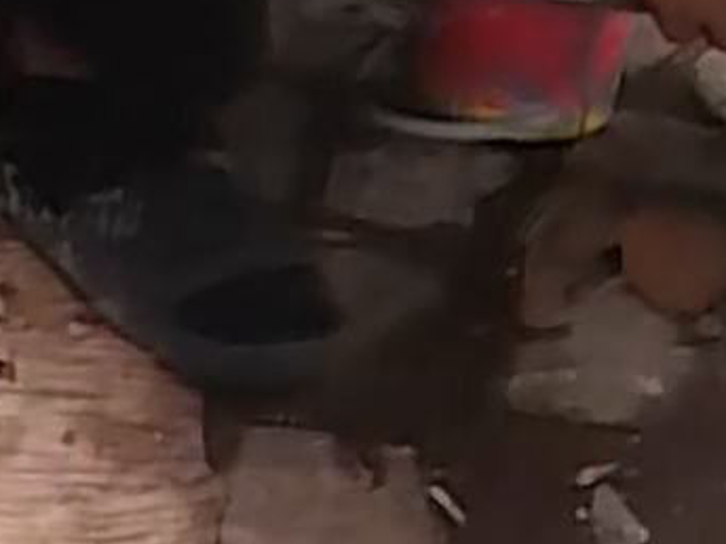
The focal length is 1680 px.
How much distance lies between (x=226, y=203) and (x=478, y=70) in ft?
0.847

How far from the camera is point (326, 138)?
1.175 meters

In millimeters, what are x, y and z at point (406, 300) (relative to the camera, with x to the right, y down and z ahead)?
(27, 18, 1044)

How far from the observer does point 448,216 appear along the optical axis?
1106 millimetres

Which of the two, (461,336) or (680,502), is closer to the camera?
(680,502)

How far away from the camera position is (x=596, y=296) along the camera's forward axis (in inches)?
40.87

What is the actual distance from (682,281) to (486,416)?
0.164 m

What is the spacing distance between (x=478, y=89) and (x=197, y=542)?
463 millimetres

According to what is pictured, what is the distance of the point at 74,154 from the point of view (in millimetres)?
1023

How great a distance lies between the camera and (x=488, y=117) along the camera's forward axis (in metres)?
1.159

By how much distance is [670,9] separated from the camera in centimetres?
95.3

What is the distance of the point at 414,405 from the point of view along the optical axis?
0.953 m

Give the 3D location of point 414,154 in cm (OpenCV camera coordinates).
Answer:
(3.5, -8.0, 114.9)

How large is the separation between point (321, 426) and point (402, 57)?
345 mm

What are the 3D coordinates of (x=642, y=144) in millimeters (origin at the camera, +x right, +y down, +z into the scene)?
(191, -88, 1145)

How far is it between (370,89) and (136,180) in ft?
0.833

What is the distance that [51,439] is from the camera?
916 millimetres

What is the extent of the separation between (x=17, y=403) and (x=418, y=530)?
0.228m

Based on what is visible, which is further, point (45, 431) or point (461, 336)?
point (461, 336)

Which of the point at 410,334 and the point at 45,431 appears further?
the point at 410,334

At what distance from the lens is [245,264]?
3.072ft
